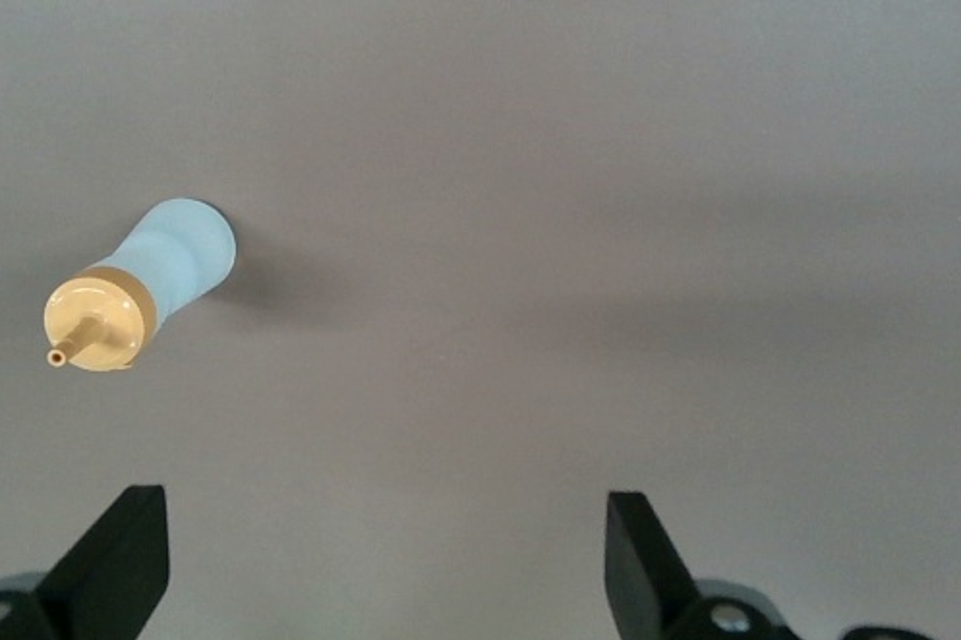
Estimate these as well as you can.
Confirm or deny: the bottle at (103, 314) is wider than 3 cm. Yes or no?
Yes
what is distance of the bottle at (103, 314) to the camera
Its depth is about 383 mm.
